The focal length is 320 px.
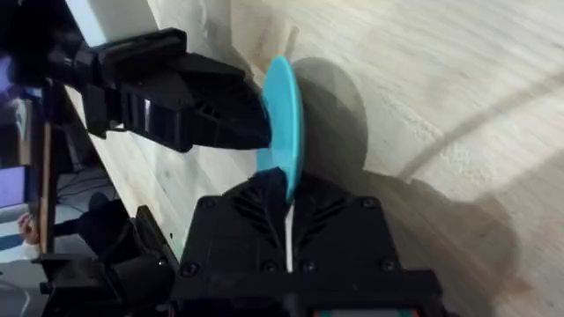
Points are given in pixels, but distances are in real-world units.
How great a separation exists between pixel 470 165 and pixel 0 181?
1.610m

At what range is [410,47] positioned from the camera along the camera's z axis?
7.10 inches

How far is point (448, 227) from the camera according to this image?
17.7cm

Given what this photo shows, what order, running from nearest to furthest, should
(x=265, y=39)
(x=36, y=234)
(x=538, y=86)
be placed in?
(x=538, y=86) → (x=265, y=39) → (x=36, y=234)

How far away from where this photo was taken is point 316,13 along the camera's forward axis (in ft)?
0.728

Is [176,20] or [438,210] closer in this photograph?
[438,210]

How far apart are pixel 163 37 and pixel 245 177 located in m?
0.136

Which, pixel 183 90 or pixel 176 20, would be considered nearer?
pixel 183 90

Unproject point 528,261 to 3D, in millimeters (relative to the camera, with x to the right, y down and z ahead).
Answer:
(115, 51, 153)

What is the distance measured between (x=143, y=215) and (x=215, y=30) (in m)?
0.293

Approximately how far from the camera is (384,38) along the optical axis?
0.190 m

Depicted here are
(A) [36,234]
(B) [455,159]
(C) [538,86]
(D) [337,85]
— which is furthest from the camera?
(A) [36,234]

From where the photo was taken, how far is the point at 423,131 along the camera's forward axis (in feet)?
0.592

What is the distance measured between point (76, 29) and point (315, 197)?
0.744ft

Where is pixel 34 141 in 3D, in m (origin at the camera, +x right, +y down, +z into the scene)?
(-0.899, -0.045, 1.152)

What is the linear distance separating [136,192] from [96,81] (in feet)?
1.048

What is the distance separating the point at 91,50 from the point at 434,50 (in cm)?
21.3

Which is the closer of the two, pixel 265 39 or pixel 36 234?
pixel 265 39

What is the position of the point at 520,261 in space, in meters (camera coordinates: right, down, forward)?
(0.113, 0.052, 0.155)

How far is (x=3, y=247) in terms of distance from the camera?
1.284 metres

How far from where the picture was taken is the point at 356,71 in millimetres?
206

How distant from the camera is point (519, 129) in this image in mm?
149

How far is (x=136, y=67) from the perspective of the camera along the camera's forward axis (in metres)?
0.223
